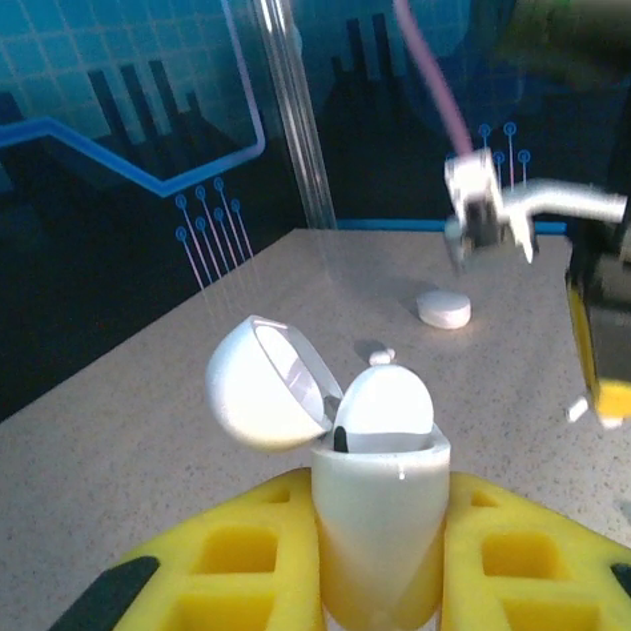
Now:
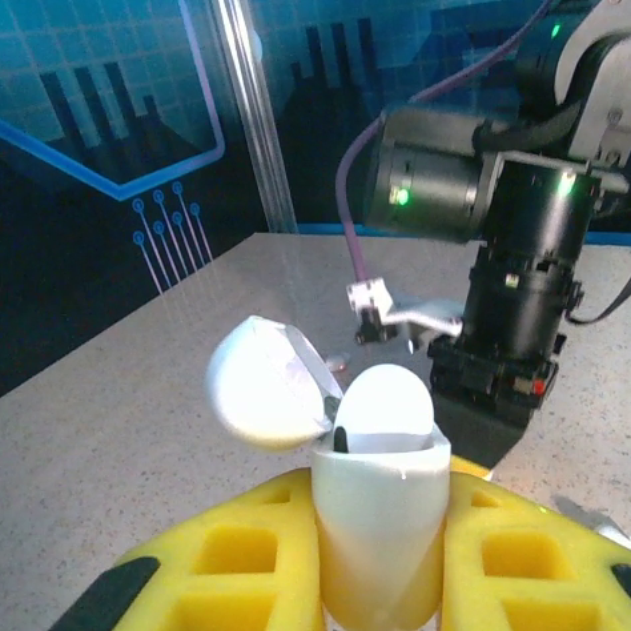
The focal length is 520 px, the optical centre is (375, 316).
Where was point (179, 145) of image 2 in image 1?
[220, 141]
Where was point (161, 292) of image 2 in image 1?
[203, 287]
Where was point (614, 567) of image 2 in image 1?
on the gripper
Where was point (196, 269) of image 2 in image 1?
[236, 265]
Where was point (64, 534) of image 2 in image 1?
[112, 527]
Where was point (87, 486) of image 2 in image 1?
[133, 479]
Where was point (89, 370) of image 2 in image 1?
[134, 365]
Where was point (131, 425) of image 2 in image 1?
[175, 419]
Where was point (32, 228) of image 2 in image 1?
[80, 224]
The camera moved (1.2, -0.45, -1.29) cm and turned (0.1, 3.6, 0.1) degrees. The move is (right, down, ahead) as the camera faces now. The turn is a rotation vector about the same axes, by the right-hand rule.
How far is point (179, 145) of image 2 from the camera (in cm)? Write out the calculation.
In image 1: (220, 141)
Lens distortion: small
Corrected for the turn = (220, 141) rotated by (-0.1, -3.6, -0.1) degrees = (183, 139)
Shift in y = 139 - 145 = -6 px, too small to triangulate
Depth ≈ 73.8 cm
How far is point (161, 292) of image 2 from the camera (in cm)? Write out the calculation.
In image 1: (203, 287)
Lens distortion: small
Corrected for the turn = (203, 287) rotated by (-0.1, -3.6, -0.1) degrees = (166, 288)
Shift in x = 166 - 161 = 5 px, too small to triangulate
Depth ≈ 73.7 cm
